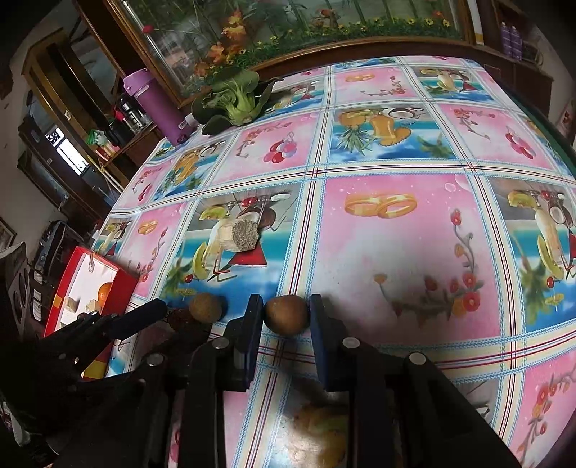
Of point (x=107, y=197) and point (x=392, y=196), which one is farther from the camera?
point (x=107, y=197)
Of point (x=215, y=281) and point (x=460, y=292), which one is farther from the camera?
point (x=215, y=281)
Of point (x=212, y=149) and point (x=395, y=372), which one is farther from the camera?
point (x=212, y=149)
